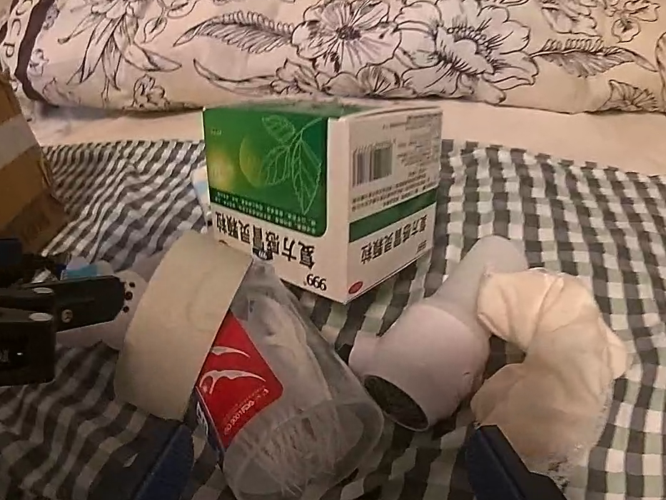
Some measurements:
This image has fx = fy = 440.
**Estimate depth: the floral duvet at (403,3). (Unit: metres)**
Estimated at 0.348 m.

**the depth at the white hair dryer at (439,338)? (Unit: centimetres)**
Its depth is about 17.2 cm.

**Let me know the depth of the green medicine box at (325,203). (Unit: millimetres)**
Estimated at 168 mm.

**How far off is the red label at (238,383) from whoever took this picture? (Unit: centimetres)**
14.1 cm or so.

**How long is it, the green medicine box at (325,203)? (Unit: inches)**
It measures roughly 4.5 in.

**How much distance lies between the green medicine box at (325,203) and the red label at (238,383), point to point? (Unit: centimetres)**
The distance is about 7.6 cm.

